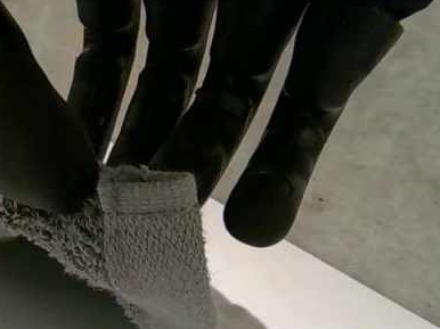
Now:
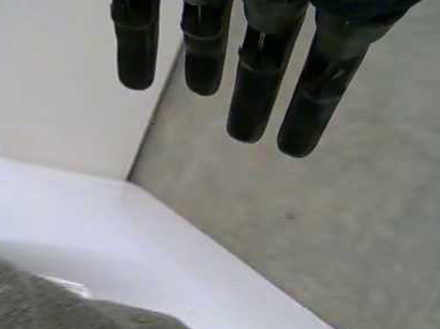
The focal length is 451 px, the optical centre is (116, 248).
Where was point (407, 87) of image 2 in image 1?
out of view
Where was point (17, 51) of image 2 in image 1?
out of view
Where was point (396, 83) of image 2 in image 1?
out of view
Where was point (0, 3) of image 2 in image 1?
out of view
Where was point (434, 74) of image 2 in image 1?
out of view
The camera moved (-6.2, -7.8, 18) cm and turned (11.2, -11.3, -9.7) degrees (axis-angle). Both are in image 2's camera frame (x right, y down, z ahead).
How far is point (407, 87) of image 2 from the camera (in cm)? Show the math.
Match in image 1: out of view, so can't triangulate
Depth by eye ≈ 55.2 cm
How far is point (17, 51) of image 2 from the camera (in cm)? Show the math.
Match in image 1: out of view, so can't triangulate
Depth by eye ≈ 69.7 cm
